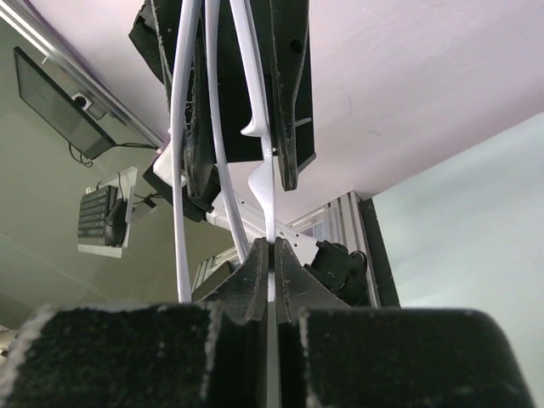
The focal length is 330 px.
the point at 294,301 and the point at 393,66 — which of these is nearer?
the point at 294,301

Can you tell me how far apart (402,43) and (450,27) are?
0.280 feet

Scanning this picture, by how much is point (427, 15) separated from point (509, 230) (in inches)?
16.01

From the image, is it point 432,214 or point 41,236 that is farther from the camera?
point 41,236

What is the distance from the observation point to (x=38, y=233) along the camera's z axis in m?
1.174

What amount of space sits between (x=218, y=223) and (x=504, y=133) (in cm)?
59.7

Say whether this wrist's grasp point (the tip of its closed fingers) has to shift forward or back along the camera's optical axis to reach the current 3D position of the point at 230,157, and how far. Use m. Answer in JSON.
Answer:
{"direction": "forward", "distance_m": 0.066}

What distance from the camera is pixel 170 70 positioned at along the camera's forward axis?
0.168 m

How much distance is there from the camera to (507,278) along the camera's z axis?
489 mm

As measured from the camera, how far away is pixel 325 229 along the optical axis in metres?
0.834

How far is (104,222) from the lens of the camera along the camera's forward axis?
733 millimetres

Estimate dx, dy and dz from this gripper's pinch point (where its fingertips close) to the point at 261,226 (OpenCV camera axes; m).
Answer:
(-0.023, 0.017, 0.406)

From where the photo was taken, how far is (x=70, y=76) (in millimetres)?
674

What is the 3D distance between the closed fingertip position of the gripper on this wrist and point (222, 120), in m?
0.099

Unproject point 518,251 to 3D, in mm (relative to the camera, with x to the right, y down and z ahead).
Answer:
(371, 69, 504)

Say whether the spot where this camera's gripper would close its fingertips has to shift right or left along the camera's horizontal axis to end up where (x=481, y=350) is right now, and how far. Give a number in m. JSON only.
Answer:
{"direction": "right", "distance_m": 0.021}

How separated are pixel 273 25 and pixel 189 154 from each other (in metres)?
0.083

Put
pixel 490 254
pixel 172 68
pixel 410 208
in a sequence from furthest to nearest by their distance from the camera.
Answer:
pixel 410 208
pixel 490 254
pixel 172 68

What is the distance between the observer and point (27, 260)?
50.12 inches

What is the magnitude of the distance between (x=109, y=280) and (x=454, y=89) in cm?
137.4

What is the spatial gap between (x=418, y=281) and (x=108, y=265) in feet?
3.835

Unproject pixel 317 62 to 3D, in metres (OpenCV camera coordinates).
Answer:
(0.084, -0.290, 0.669)

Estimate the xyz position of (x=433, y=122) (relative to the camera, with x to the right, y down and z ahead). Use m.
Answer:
(0.349, -0.184, 0.728)

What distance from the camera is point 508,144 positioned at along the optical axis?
643 mm

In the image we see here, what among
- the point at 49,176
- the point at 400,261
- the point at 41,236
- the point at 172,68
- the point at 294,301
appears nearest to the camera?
the point at 294,301

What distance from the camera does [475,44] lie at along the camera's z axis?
624 mm

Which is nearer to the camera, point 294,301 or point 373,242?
point 294,301
